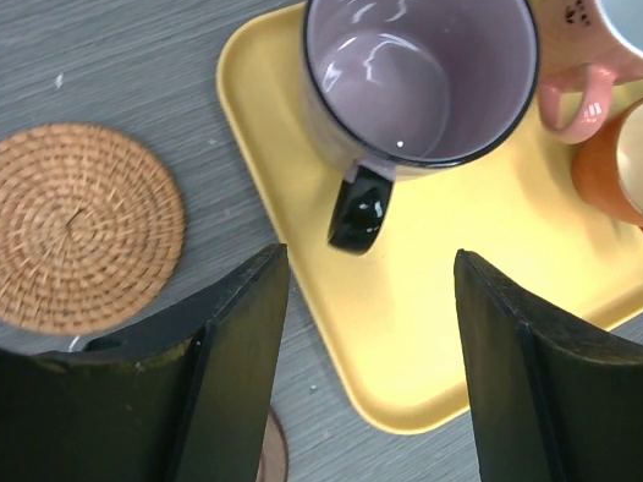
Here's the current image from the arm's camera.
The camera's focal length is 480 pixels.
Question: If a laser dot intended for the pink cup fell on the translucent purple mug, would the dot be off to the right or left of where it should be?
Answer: left

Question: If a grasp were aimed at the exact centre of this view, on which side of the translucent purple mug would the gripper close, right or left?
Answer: left

